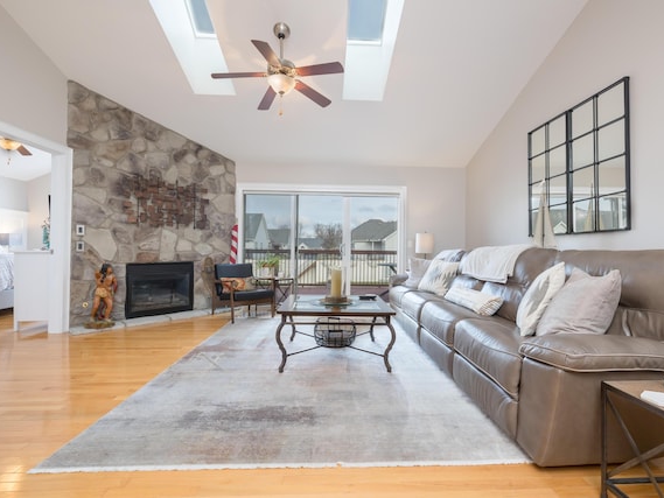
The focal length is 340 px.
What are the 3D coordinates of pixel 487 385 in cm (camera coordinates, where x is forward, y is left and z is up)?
(188, -87, -77)

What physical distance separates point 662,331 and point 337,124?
159 inches

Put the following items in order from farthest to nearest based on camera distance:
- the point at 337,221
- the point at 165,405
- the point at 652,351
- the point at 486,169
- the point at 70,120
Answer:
the point at 337,221, the point at 486,169, the point at 70,120, the point at 165,405, the point at 652,351

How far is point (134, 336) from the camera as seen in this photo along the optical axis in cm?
384

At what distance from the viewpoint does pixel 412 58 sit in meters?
3.65

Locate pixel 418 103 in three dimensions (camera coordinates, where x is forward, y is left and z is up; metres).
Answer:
(4.27, -1.10, 1.84)

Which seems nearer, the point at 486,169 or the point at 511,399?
the point at 511,399

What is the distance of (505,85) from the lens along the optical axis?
3987 millimetres

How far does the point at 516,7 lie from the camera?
10.1ft

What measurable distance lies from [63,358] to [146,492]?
7.58 ft

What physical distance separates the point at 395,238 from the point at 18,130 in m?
4.92

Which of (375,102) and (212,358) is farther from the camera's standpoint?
(375,102)

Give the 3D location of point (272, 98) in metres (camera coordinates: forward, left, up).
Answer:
(3.38, 0.58, 1.49)

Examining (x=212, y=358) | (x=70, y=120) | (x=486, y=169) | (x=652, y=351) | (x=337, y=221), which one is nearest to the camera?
(x=652, y=351)

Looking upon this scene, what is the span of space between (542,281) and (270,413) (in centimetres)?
192

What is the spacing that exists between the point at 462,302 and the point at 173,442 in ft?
7.95

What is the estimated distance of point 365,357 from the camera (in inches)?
119

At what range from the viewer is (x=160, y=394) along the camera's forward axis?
228cm

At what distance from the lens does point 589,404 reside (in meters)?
1.43

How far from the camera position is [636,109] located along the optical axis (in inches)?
102

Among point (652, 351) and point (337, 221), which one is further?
point (337, 221)

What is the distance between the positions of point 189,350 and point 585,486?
306 cm

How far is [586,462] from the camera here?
149cm
